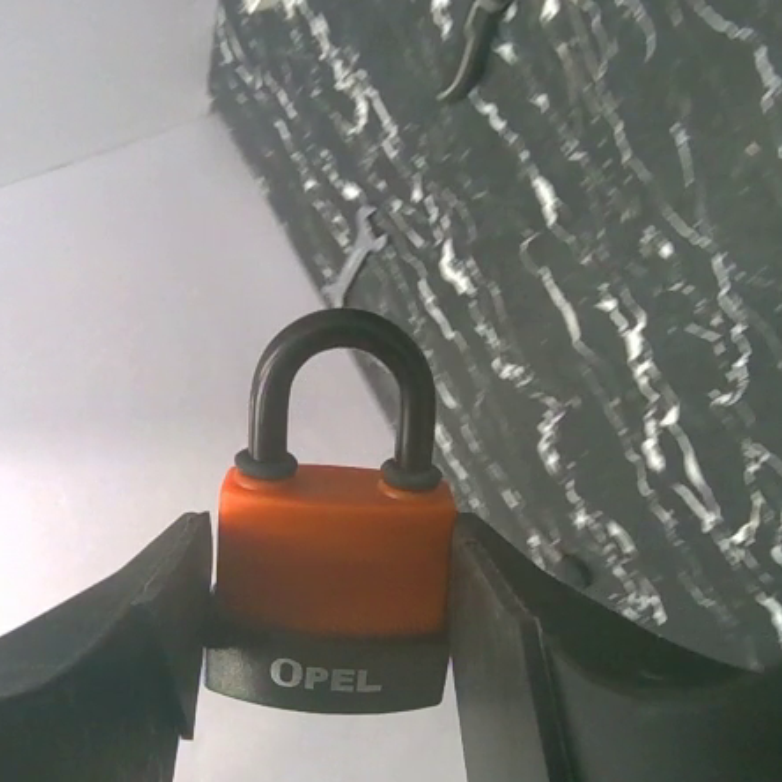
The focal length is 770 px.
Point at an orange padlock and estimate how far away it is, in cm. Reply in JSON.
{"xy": [333, 532], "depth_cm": 13.1}
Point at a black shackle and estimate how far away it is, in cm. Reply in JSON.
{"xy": [344, 326], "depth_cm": 13.1}
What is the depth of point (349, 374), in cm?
84.0
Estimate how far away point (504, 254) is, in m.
0.492
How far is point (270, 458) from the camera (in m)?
0.138
